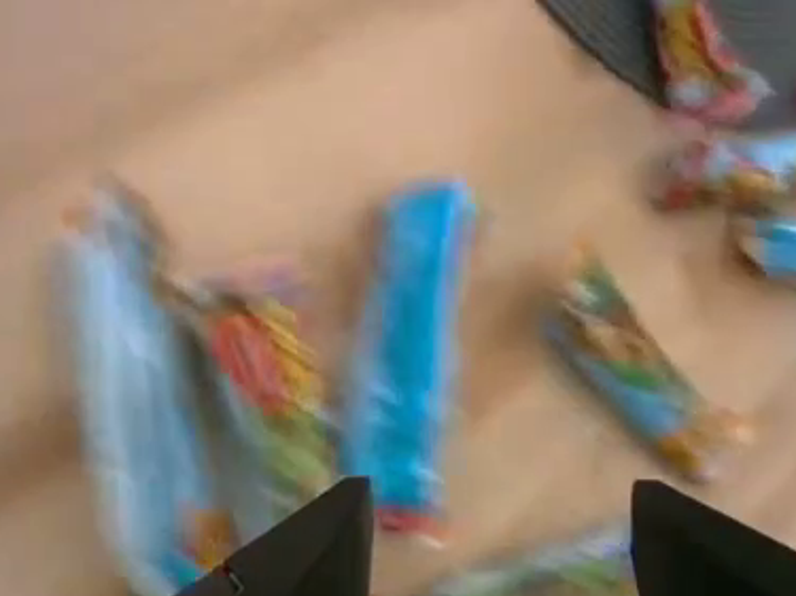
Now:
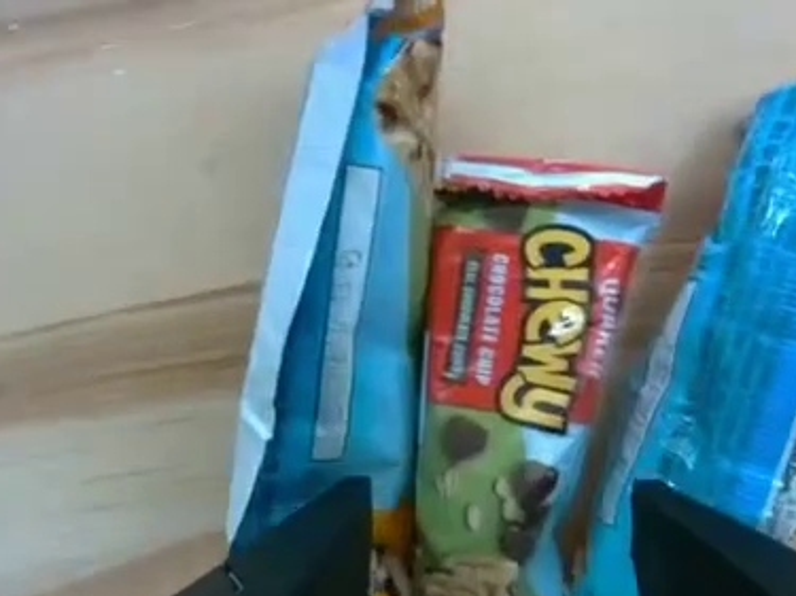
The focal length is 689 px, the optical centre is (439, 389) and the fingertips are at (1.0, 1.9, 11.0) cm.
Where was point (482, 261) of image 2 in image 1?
[244, 336]
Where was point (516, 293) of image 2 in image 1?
[270, 349]
